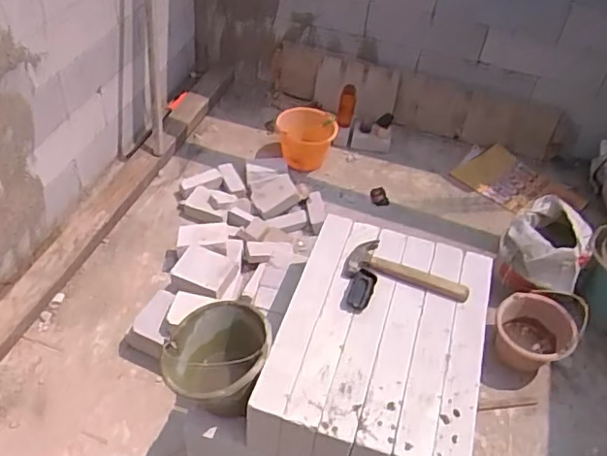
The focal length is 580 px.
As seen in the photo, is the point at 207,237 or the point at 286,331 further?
the point at 207,237

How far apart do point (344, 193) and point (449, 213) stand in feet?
1.545

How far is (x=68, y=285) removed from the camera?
222.7 cm

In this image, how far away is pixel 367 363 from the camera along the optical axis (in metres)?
1.216

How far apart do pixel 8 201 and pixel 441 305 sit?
162.1 cm

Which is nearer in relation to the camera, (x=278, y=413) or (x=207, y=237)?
(x=278, y=413)

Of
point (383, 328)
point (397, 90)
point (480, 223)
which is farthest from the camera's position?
point (397, 90)

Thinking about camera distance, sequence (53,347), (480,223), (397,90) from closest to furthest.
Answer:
1. (53,347)
2. (480,223)
3. (397,90)

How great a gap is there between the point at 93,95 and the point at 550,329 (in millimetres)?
2063

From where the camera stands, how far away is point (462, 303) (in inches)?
52.19

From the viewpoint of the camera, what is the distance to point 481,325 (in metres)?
1.307

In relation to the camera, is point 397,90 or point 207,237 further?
point 397,90

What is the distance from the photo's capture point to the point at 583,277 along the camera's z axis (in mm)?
2110

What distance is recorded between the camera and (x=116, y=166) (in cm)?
261.6

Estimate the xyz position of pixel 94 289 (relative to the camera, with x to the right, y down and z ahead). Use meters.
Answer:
(-0.817, 0.241, 2.259)

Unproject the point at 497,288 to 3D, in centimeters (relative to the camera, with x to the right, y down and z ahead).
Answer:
(72.3, 22.5, 214.7)

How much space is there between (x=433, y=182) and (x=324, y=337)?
1.566m

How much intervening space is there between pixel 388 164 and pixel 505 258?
0.780 meters

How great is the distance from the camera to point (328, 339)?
4.108 feet

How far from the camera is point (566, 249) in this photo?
6.674 feet

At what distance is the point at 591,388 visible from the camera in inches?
85.67

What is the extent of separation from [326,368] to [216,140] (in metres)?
1.853

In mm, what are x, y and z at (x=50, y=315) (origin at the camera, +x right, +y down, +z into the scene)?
(-929, 323, 2125)
